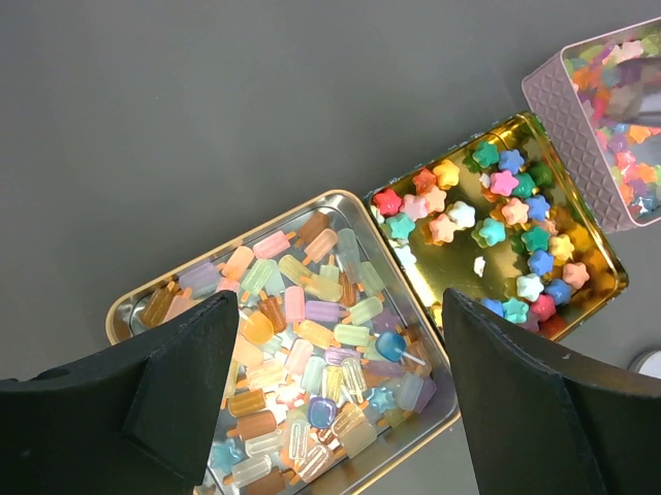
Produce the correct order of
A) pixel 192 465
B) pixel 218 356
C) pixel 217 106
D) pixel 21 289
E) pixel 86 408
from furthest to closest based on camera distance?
pixel 217 106 → pixel 21 289 → pixel 218 356 → pixel 192 465 → pixel 86 408

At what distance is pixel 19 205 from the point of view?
283 mm

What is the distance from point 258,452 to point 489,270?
0.784 feet

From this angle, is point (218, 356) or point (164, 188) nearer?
point (218, 356)

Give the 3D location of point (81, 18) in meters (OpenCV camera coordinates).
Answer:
(-0.197, -0.179, 0.309)

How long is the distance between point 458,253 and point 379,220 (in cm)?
7.8

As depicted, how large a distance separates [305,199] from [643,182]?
1.121ft

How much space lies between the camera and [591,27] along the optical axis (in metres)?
0.419

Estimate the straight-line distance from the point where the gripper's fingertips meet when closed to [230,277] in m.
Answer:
0.176

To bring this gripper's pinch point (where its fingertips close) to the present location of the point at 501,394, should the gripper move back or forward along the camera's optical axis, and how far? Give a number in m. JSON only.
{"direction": "back", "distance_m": 0.057}

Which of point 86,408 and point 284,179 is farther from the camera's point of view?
point 284,179

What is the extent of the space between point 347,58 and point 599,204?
0.258 m

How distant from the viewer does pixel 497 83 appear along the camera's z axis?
1.261 ft

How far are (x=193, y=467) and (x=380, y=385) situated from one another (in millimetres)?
230

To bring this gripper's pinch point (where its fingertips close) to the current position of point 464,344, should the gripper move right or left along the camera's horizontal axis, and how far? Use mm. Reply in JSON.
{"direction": "right", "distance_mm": 37}

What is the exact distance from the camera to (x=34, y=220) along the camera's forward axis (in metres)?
0.284

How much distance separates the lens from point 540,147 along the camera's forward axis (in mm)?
349

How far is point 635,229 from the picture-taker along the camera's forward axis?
0.399 metres

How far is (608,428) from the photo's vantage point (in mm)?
55

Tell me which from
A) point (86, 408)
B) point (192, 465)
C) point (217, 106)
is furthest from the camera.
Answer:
point (217, 106)

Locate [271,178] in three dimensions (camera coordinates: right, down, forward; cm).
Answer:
(-5.2, -5.6, 32.5)

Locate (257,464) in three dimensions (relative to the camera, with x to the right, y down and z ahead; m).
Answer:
(-0.057, 0.158, 0.292)

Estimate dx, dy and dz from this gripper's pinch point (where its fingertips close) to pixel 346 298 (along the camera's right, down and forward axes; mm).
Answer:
(8, 21, 174)

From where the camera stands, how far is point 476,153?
14.12 inches

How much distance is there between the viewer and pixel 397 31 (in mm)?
368

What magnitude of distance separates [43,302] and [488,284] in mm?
345

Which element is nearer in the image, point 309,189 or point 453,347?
point 453,347
